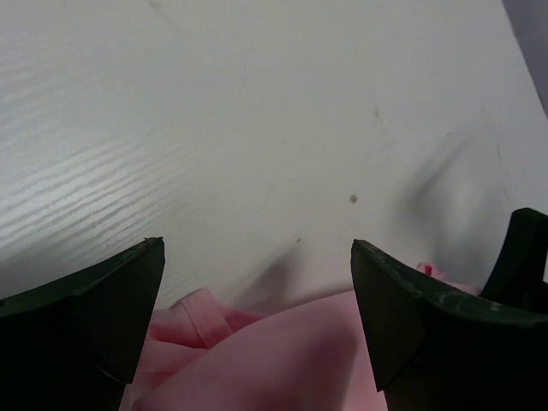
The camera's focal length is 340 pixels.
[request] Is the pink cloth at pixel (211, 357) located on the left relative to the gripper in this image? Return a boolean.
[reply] true
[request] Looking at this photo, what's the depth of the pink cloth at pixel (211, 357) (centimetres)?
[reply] approximately 14.6 cm
